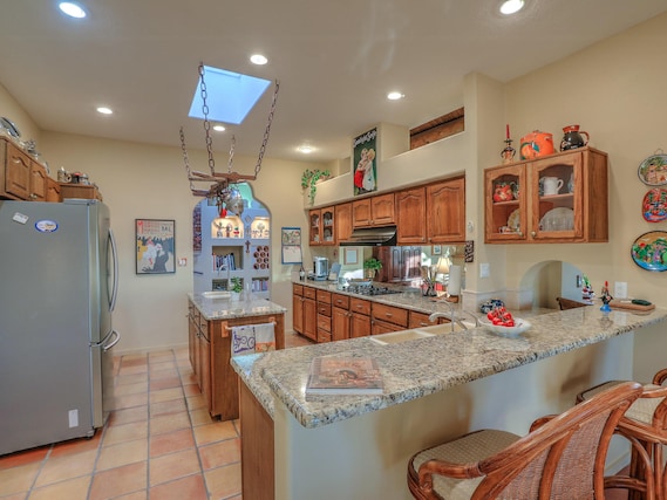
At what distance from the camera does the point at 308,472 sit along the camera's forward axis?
1.08 meters

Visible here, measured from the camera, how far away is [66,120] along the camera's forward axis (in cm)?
388

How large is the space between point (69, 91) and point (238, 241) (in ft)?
9.29

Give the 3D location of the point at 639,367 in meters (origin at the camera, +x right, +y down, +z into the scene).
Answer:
(2.05, 0.79, 2.27)

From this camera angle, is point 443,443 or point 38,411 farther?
point 38,411

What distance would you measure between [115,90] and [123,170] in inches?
67.4

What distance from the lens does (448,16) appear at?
2.14 metres

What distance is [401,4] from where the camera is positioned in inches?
79.9

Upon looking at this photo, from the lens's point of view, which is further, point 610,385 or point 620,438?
point 620,438

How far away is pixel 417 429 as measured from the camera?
4.25 feet

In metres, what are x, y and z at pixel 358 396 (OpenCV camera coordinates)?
(0.06, 0.38, 0.90)

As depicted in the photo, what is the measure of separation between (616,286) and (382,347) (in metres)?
1.99

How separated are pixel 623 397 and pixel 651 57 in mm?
2454

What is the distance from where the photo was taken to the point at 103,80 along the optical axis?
9.77 ft

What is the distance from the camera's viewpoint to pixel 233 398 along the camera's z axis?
9.66ft

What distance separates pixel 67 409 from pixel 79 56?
8.68 ft

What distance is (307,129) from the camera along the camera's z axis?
4227 mm

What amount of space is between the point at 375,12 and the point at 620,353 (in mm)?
2692

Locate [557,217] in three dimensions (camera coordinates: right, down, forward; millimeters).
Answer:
(1599, -234, 2425)

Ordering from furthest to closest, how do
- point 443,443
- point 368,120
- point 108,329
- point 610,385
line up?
point 368,120
point 108,329
point 610,385
point 443,443

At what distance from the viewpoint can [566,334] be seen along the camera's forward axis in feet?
5.10

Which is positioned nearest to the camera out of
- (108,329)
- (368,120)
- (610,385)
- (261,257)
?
(610,385)

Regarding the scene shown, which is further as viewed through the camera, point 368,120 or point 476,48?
point 368,120
